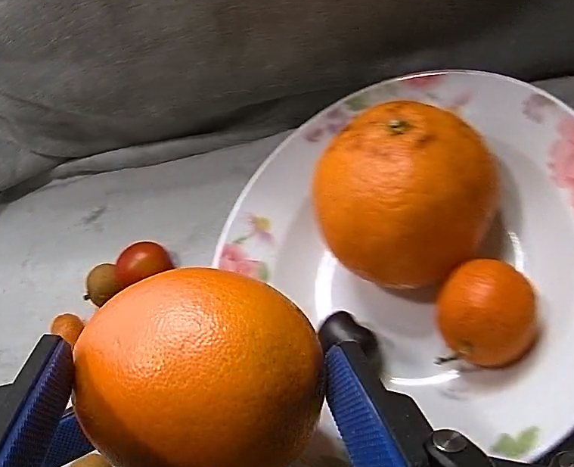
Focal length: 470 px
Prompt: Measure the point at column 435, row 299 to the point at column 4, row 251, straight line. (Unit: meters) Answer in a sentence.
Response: Measured point to point, the point at column 435, row 299 and the point at column 4, row 251 are 0.391 meters apart.

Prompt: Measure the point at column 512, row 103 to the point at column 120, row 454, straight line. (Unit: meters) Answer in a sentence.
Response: Measured point to point, the point at column 512, row 103 and the point at column 120, row 454 are 0.193 meters apart.

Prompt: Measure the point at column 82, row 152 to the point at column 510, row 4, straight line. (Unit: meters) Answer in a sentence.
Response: Measured point to point, the point at column 82, row 152 and the point at column 510, row 4 are 0.342 meters apart.

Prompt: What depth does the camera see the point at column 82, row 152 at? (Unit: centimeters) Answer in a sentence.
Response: The estimated depth of the point at column 82, row 152 from the camera is 36.9 centimeters.

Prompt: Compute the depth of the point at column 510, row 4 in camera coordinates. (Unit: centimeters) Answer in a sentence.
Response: The distance from the camera to the point at column 510, row 4 is 17.9 centimeters.

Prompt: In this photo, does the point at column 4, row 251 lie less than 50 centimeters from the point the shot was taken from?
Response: yes

